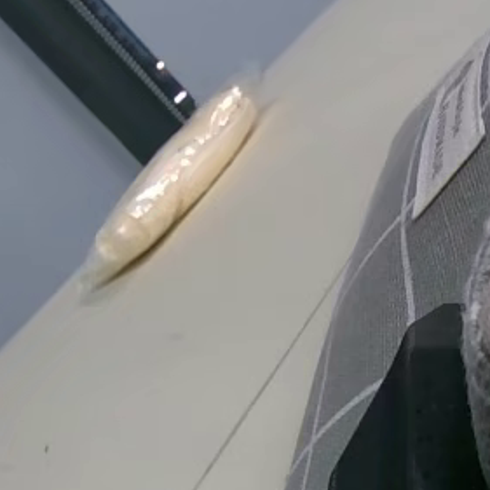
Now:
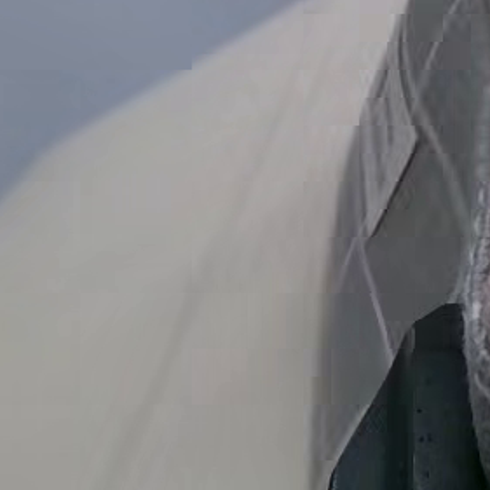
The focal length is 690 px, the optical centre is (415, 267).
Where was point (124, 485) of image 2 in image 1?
hidden
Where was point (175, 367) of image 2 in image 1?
hidden
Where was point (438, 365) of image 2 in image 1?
on the gripper
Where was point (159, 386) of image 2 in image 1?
hidden
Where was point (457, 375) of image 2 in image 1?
on the gripper
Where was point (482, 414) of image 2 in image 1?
on the gripper
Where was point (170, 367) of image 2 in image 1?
hidden
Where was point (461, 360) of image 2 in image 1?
on the gripper
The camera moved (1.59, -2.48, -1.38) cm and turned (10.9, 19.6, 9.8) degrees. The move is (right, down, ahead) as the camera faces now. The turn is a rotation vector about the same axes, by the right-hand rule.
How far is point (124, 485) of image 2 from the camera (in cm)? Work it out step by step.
In image 1: hidden, so can't triangulate
Depth ~ 24.1 cm
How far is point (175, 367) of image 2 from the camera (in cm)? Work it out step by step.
In image 1: hidden, so can't triangulate
Depth ~ 28.6 cm
